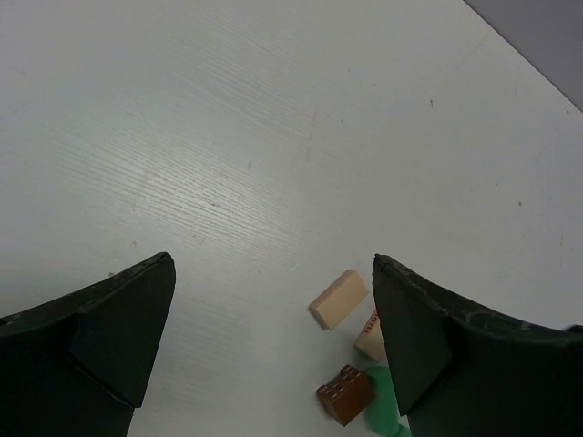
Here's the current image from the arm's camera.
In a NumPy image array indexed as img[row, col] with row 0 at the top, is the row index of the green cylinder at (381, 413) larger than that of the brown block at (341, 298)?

yes

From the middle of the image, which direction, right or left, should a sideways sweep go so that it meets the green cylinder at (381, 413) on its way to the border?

right

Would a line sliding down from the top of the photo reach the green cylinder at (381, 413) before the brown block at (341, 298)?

no

